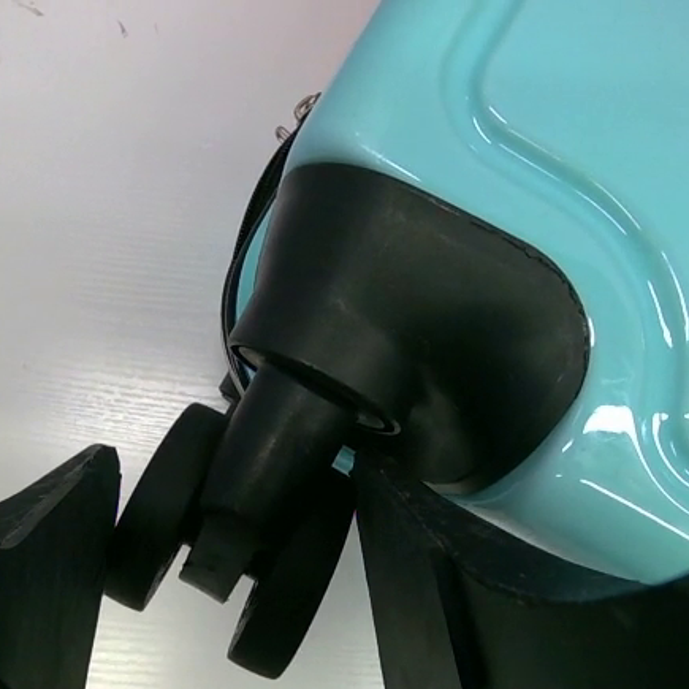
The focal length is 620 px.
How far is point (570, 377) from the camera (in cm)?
11.7
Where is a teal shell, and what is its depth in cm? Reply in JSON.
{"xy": [594, 127], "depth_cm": 12.0}
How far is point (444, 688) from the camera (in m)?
0.075
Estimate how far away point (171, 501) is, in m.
0.129
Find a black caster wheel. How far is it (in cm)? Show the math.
Location: (154, 526)
Opposite edges: (117, 601), (212, 410)
Span in the image = sqrt((212 - 117)^2 + (601 - 410)^2) = 213 px
Real span ≈ 4.6 cm
Distance from the camera = focal length * real span / span in the image = 620 * 4.6 / 213 = 13.4 cm
